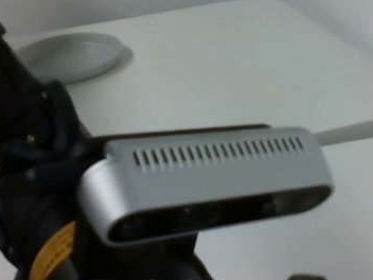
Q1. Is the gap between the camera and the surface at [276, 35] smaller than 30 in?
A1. no

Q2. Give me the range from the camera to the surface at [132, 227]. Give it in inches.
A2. Approximately 9.0 in.

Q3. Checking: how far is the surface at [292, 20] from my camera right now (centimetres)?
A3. 124.8 cm, roughly.

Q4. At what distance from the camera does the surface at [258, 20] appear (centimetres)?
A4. The depth is 126.9 cm.

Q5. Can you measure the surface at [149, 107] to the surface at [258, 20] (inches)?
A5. Roughly 15.9 in in a straight line.

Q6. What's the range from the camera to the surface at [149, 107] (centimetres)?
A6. About 97.0 cm from the camera.

